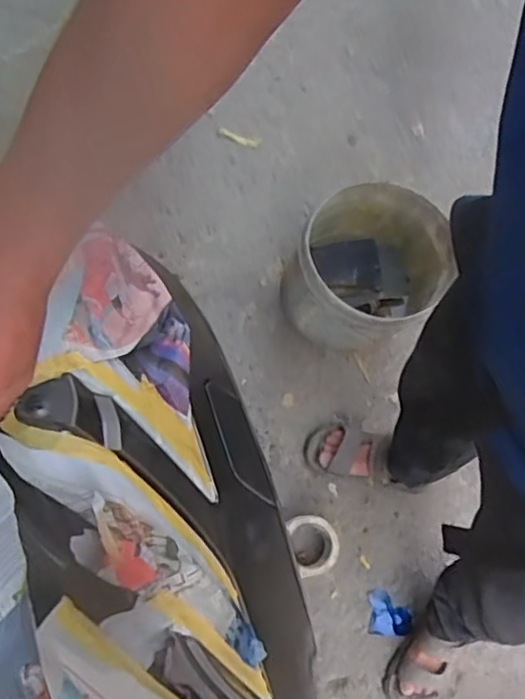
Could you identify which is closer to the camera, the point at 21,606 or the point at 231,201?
the point at 21,606

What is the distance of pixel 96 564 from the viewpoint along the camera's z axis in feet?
1.31

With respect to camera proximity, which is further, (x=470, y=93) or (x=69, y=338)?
(x=470, y=93)

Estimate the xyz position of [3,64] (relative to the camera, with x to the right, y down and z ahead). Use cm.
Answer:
(-54.9, -60.3, 136.0)

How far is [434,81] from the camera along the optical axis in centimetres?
153.8

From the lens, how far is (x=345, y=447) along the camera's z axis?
1.22m

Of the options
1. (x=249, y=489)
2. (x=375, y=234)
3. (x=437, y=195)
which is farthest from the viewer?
(x=437, y=195)

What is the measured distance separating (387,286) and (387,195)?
169mm

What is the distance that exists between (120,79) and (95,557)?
0.28m

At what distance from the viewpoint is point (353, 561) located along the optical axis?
1192mm

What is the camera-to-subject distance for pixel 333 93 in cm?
140.5

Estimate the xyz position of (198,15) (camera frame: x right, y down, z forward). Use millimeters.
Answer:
(-31, -160, 313)

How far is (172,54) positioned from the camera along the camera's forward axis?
0.32 m

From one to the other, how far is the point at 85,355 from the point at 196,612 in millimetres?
208

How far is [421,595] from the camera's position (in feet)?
3.96

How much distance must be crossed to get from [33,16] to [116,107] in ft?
4.27

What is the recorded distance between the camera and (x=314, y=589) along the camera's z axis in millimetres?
1153

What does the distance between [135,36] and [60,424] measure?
0.852ft

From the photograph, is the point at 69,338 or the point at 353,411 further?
the point at 353,411

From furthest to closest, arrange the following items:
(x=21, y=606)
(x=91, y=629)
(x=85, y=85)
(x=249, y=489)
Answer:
(x=249, y=489)
(x=91, y=629)
(x=21, y=606)
(x=85, y=85)

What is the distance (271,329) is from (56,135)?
975 millimetres

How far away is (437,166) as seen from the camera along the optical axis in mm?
1528

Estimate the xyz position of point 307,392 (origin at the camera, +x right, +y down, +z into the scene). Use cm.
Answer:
(8.7, 8.5, 126.0)
